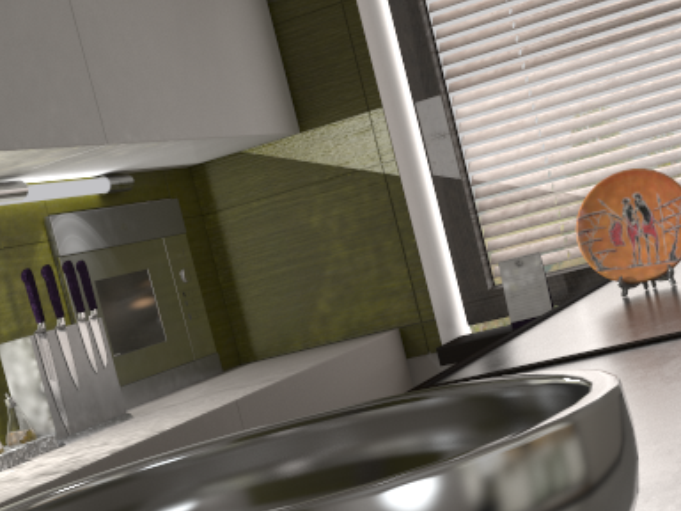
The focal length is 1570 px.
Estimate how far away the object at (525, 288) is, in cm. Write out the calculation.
Endpoints: (519, 256), (532, 319)
True size ≈ 15.8 cm
Size in the image = √((532 − 519)² + (319 − 256)²) = 64 px
Depth = focal length × true size ÷ size in the image = 1570 × 15.8 ÷ 64 = 387.6 cm
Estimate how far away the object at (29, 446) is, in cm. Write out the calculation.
Endpoints: (5, 454), (57, 437)
True size ≈ 10.4 cm
Size in the image = √((57 − 5)² + (454 − 437)²) = 55 px
Depth = focal length × true size ÷ size in the image = 1570 × 10.4 ÷ 55 = 296.9 cm
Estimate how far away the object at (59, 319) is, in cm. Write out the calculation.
Endpoints: (46, 265), (77, 388)
True size ≈ 25.5 cm
Size in the image = √((77 − 46)² + (388 − 265)²) = 127 px
Depth = focal length × true size ÷ size in the image = 1570 × 25.5 ÷ 127 = 315.2 cm
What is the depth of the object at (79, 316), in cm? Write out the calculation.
Endpoints: (65, 261), (99, 370)
True size ≈ 23.5 cm
Size in the image = √((99 − 65)² + (370 − 261)²) = 114 px
Depth = focal length × true size ÷ size in the image = 1570 × 23.5 ÷ 114 = 323.6 cm
